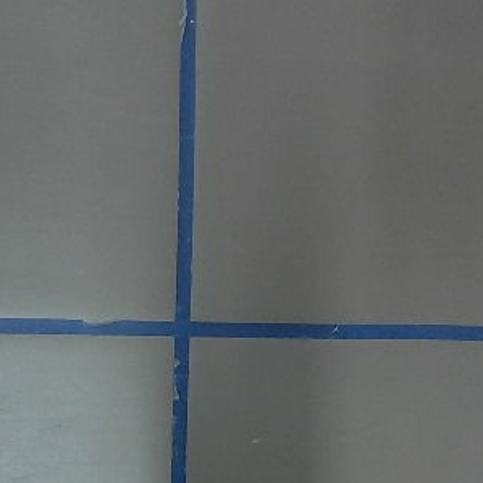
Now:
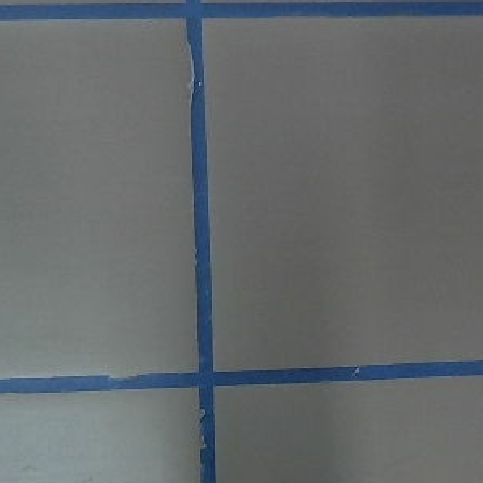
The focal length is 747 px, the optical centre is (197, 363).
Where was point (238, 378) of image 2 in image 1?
[215, 330]
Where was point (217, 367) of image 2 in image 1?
[194, 317]
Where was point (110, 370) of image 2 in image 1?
[85, 315]
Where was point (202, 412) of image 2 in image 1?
[177, 363]
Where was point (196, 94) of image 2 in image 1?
[187, 32]
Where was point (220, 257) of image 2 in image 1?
[203, 204]
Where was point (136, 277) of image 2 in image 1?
[116, 219]
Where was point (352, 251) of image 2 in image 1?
[339, 206]
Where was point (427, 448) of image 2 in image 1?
[402, 411]
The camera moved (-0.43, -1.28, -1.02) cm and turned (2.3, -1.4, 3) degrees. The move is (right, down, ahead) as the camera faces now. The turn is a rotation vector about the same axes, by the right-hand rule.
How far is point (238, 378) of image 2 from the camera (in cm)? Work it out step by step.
In image 1: (215, 330)
Lens distortion: small
Without the rotation = (215, 330) rotated by (-2.3, 1.4, -3) degrees = (232, 359)
Parallax in y = 359 - 378 = -19 px
Pixels from centre = 359 - 363 = -4 px
Depth = (focal length * move down - pixels from centre * move ahead) / parallax = (747 * (-1.28) - (-4) * (-1.02)) / (-19) = (-956.16 - 4.08) / (-19) = -960.24 / (-19) = 50.5 cm
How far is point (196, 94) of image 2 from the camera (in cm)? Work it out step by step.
In image 1: (187, 32)
Lens distortion: small
Without the rotation = (187, 32) rotated by (-2.3, 1.4, -3) degrees = (189, 68)
Parallax in y = 68 - 94 = -26 px
Pixels from centre = 68 - 363 = -295 px
Depth = (focal length * move down - pixels from centre * move ahead) / parallax = (747 * (-1.28) - (-295) * (-1.02)) / (-26) = (-956.16 - 300.9) / (-26) = -1257.06 / (-26) = 48.3 cm
